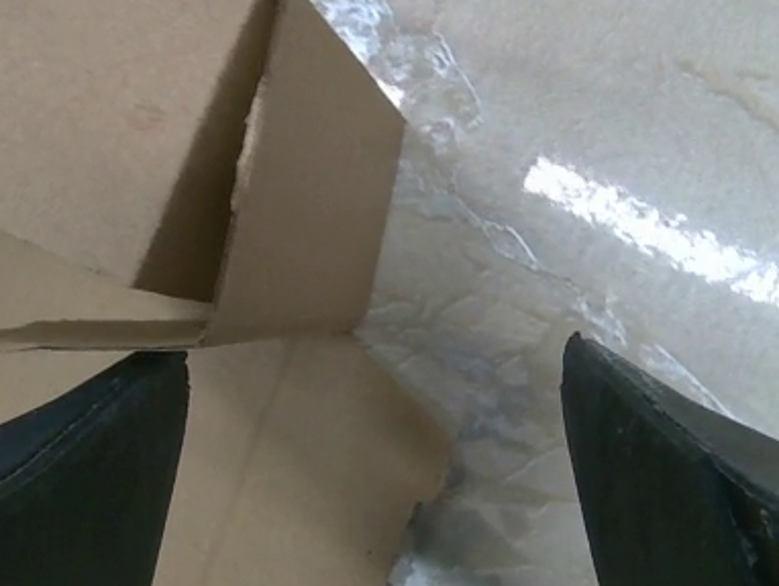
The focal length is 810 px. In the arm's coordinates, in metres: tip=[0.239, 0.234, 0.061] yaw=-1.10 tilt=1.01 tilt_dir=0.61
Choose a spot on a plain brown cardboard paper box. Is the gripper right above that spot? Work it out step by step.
Plain brown cardboard paper box: pixel (31, 92)
Spot straight below the gripper: (415, 356)
Error right in the picture ≈ -0.040 m
Error up in the picture ≈ 0.038 m
Picture right, in the arm's axes = (cos(yaw), sin(yaw)) = (cos(-1.10), sin(-1.10)) = (0.454, -0.891)
Picture up, in the arm's axes = (-sin(yaw), cos(yaw)) = (0.891, 0.454)
Move = error right × picture right + error up × picture up = -0.040 × (0.454, -0.891) + 0.038 × (0.891, 0.454) = (0.016, 0.053) m
Goal = tip + move = (0.239, 0.234) + (0.016, 0.053) = (0.255, 0.287) m
Length of the move = √(0.016² + 0.053²) = 0.055 m
Lined up (within 0.02 m)? 0.055 ≥ 0.02, so no
